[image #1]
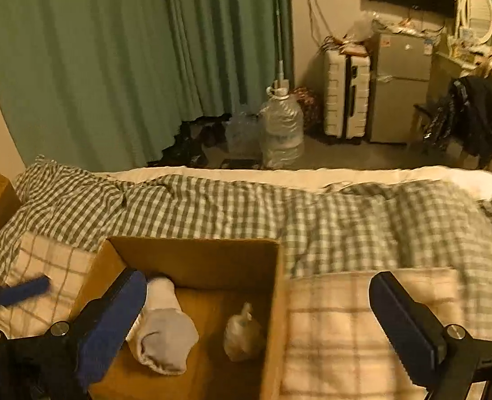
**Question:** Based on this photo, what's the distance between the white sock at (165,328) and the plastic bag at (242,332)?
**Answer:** about 8 centimeters

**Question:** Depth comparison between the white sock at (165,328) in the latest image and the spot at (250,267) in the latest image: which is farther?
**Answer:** the spot at (250,267) in the latest image

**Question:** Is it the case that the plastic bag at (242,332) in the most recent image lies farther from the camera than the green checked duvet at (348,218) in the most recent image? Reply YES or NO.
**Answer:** NO

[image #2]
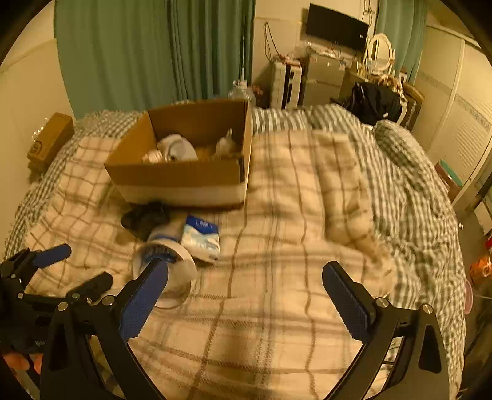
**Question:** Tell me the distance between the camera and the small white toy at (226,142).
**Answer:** about 31 centimeters

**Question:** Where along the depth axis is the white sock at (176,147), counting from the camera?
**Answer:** about 29 centimeters

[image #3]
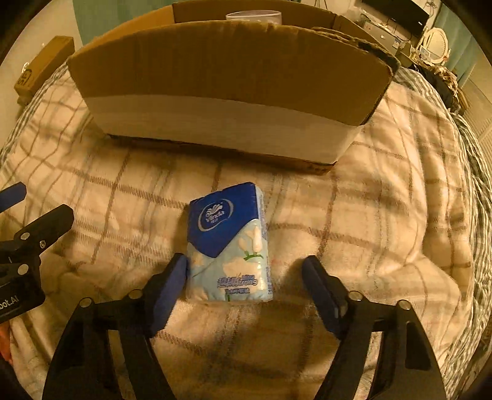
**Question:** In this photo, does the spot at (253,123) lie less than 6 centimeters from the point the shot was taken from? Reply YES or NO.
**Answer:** NO

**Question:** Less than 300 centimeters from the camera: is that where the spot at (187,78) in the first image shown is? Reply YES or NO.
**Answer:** YES

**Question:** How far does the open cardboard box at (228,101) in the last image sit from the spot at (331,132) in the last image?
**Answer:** about 6 centimeters

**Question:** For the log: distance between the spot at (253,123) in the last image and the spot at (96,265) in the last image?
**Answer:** about 16 centimeters

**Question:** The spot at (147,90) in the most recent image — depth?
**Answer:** about 8 centimeters

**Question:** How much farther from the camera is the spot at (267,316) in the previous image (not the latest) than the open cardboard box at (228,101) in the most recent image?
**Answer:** 7 centimeters

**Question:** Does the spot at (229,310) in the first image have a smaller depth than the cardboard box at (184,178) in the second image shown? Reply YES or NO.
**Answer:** NO

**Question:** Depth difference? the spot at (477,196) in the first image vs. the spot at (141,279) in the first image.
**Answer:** about 33 centimeters

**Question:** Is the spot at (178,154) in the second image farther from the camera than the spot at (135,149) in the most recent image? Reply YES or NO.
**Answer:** YES

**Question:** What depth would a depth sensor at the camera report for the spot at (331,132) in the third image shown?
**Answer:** about 10 centimeters

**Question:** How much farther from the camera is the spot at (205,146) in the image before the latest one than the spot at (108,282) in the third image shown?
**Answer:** 29 centimeters

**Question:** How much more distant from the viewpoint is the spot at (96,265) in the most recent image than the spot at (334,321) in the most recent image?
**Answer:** about 5 centimeters

